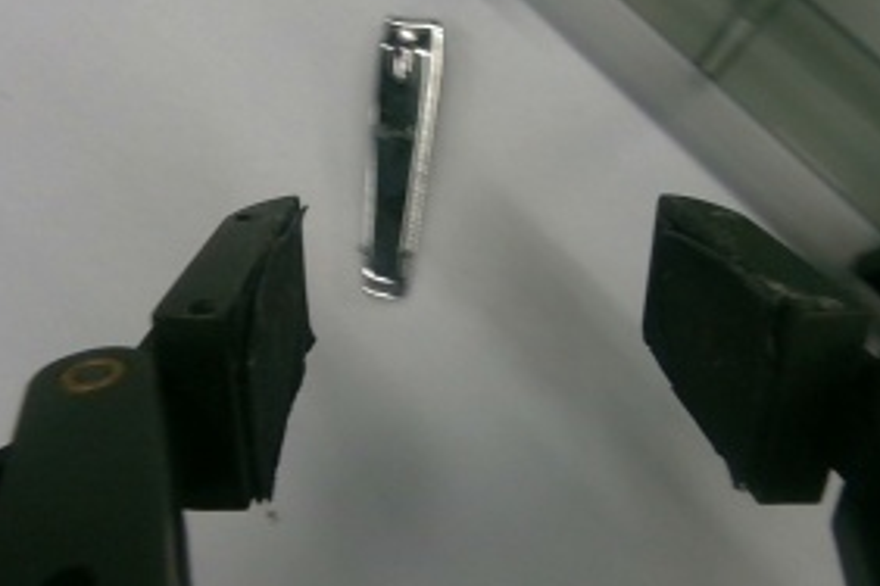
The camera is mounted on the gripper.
Prompt: What's the physical length of the small metal nail clipper (inches)? Tell me briefly.
Response: Somewhere around 2.3 inches.

Prompt: So how far away from us is the small metal nail clipper in this picture (inches)? Answer in a sentence.
Response: I'd estimate 5.4 inches.

Prompt: Find the true width of the small metal nail clipper. Report lengths in inches. Tell me briefly.
Response: Roughly 0.4 inches.

